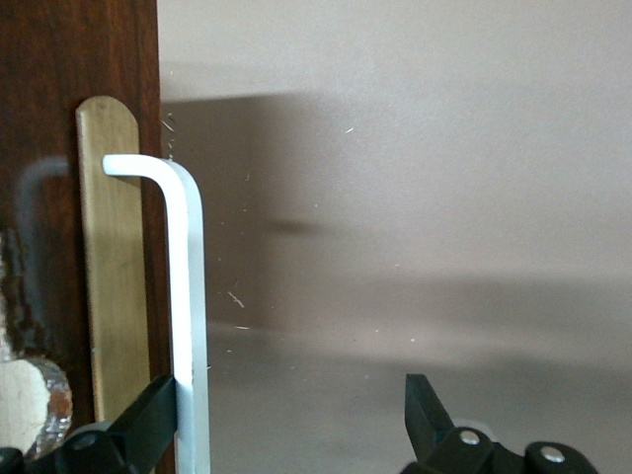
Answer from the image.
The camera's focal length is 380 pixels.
The handle bar at pixel (189, 297) is the target. How far do I shift sideways and vertically to align? No need to be exact. Spell it out.
=> Thirty-four millimetres left and forty-six millimetres up.
